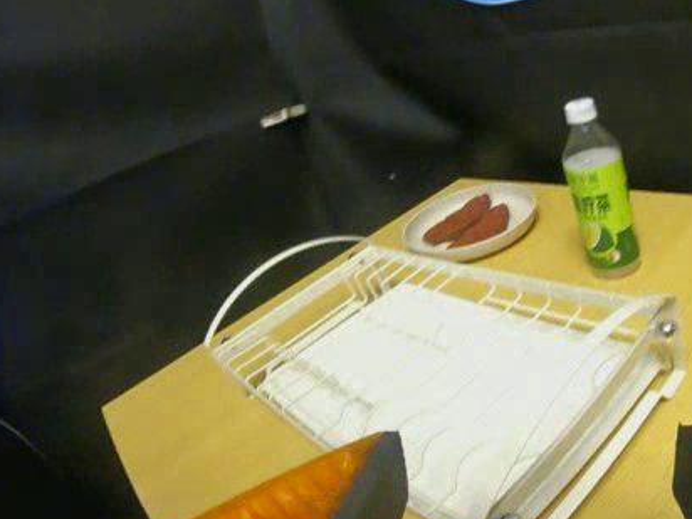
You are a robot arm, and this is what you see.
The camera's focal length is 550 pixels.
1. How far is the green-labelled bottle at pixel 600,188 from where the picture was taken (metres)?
0.465 metres
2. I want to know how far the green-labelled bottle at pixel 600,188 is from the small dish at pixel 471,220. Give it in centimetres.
26.1 centimetres
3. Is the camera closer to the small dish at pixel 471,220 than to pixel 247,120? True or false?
true
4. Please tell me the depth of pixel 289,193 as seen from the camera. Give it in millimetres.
1121 millimetres
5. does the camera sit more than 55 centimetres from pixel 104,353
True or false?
true
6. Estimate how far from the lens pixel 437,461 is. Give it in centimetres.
40.0 centimetres
